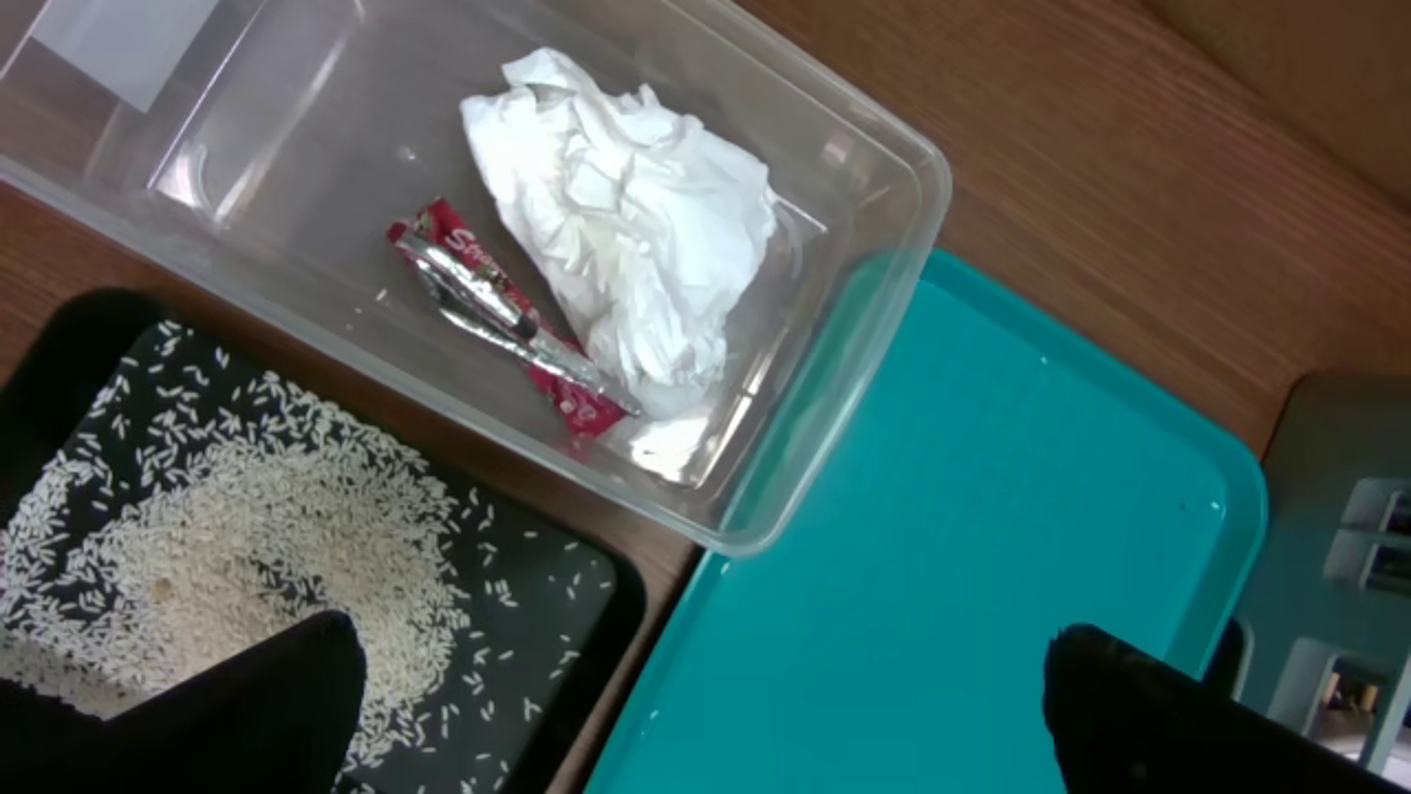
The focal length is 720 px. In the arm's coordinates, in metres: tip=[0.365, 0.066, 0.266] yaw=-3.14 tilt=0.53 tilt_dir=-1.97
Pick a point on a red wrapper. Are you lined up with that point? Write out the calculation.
Red wrapper: at (589, 411)
Going straight down, the gripper lands at: (601, 501)
Error right in the image ≈ -0.001 m
Error up in the image ≈ 0.034 m
Image right, in the arm's axes = (cos(yaw), sin(yaw)) = (cos(-3.14), sin(-3.14)) = (-1.000, -0.002)
Image up, in the arm's axes = (-sin(yaw), cos(yaw)) = (0.002, -1.000)
Move = error right × image right + error up × image up = -0.001 × (-1.000, -0.002) + 0.034 × (0.002, -1.000) = (0.001, -0.034) m
Target = tip + move = (0.365, 0.066) + (0.001, -0.034) = (0.366, 0.032) m
Length of the move = √(0.001² + (-0.034)²) = 0.034 m
Lined up (within 0.02 m)? 0.034 ≥ 0.02, so no
